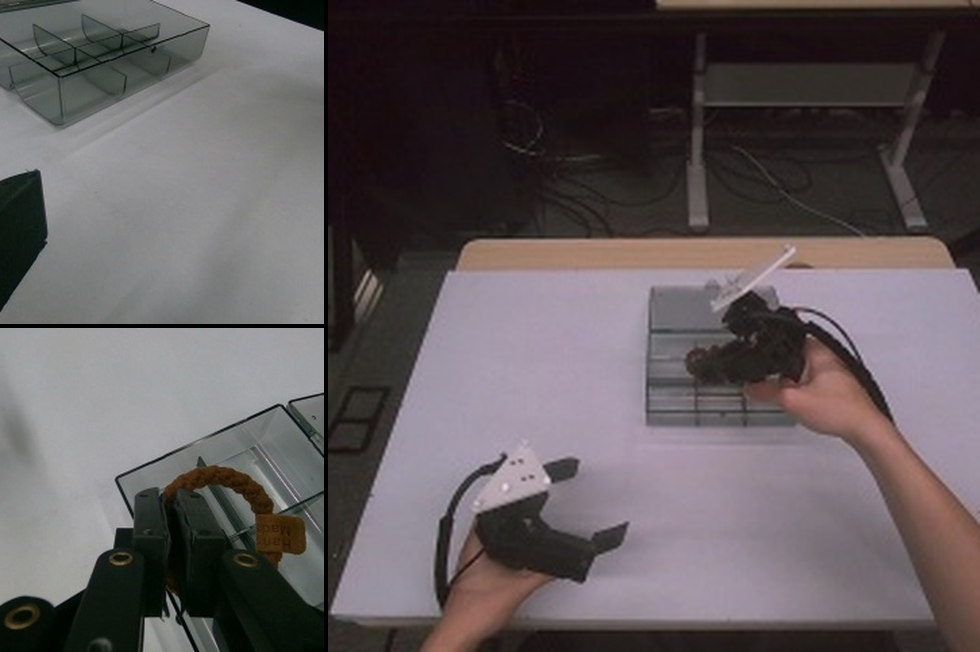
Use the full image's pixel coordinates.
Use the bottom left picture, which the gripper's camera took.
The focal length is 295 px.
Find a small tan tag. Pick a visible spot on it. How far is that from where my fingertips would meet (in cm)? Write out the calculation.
Where the fingertips would meet: at (159, 507), depth ~ 11.2 cm
Small tan tag: at (282, 533), depth ~ 8.6 cm
Forward = object depth - fingertip depth = 8.6 - 11.2 = -2.6 cm
Right of the fingertips ~ 3.4 cm
Down from the fingertips ~ 0.6 cm
Total distance = sqrt(forward**2 + right**2 + down**2) = sqrt((-2.6)**2 + 3.4**2 + 0.6**2) = 4.3 cm
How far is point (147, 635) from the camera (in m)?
0.190
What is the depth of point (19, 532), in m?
0.232
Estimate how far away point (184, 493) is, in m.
0.090
